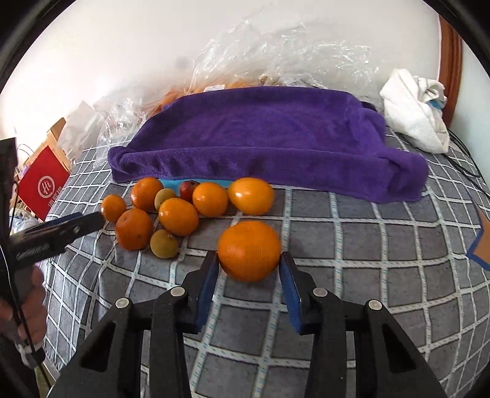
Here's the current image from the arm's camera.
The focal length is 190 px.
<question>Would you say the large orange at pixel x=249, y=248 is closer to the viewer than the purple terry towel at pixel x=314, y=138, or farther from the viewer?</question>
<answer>closer</answer>
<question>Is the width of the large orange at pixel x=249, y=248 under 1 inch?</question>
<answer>no</answer>
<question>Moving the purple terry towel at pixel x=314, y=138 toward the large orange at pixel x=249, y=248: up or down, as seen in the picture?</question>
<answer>down</answer>
